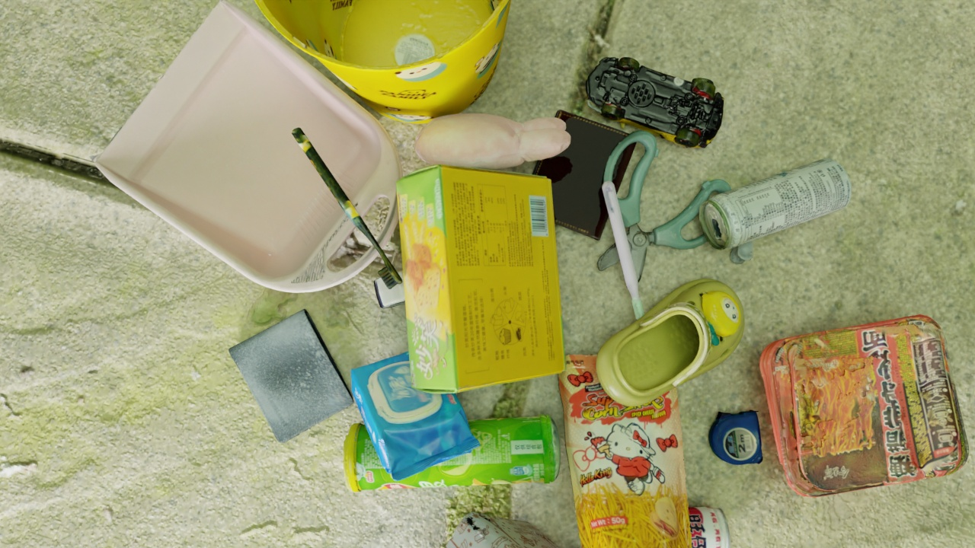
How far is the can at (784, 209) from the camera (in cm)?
73.6
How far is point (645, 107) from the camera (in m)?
0.740
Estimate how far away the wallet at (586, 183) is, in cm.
77.1
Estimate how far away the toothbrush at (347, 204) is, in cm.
67.4
